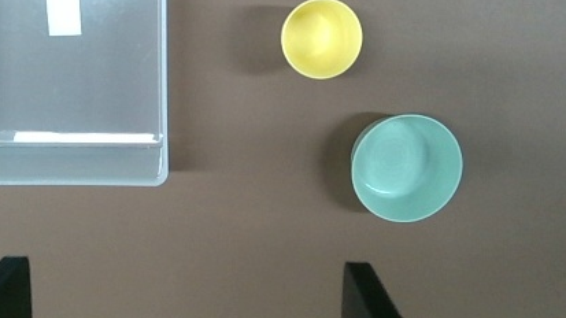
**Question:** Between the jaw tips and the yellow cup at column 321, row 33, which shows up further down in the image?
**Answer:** In the image, the jaw tips appear further down.

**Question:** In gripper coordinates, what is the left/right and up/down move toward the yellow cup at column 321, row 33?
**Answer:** Move the gripper 0.119 m right and 0.088 m up.

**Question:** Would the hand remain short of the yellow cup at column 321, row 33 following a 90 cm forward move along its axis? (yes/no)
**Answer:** No

